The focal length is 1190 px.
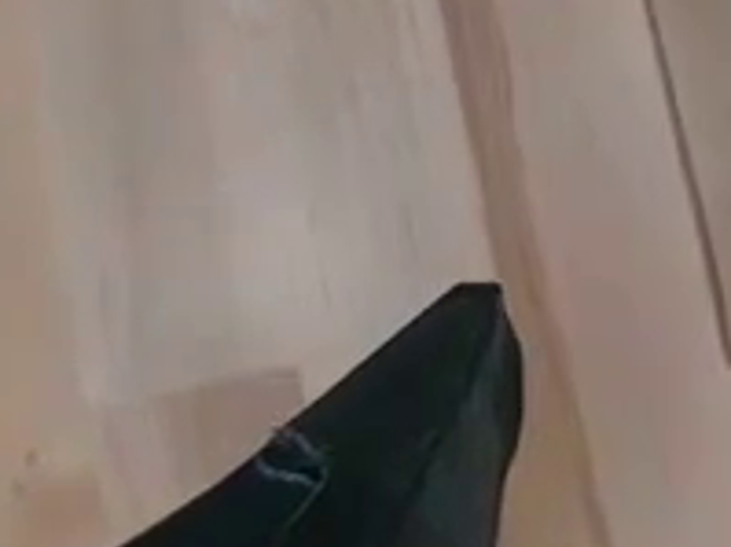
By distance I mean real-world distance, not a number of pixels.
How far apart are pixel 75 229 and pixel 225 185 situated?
32mm

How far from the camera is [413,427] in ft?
0.253

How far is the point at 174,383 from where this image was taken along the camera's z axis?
25.6 centimetres

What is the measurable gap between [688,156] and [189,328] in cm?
11.0

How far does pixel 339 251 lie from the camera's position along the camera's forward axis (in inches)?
10.01

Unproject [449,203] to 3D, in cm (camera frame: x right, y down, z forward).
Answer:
(1.8, -1.5, 25.3)

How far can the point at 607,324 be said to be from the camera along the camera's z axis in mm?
249

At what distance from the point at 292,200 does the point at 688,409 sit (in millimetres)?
94

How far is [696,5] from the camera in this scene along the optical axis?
249 millimetres

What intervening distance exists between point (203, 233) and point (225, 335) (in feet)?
0.071

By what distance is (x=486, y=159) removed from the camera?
0.252m

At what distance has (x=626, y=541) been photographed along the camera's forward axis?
24.8cm

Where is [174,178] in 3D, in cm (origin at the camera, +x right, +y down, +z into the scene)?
(-3.9, -2.0, 25.7)

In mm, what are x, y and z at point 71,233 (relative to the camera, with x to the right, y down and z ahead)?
(-59, -9, 259)

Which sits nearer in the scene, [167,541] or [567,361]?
[167,541]

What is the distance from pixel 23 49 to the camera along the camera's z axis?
26.1 centimetres

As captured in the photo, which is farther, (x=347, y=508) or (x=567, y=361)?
(x=567, y=361)

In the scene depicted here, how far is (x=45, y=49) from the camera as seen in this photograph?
260 mm

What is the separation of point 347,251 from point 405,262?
0.012 m

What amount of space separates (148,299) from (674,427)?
0.112m

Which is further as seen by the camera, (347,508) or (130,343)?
(130,343)
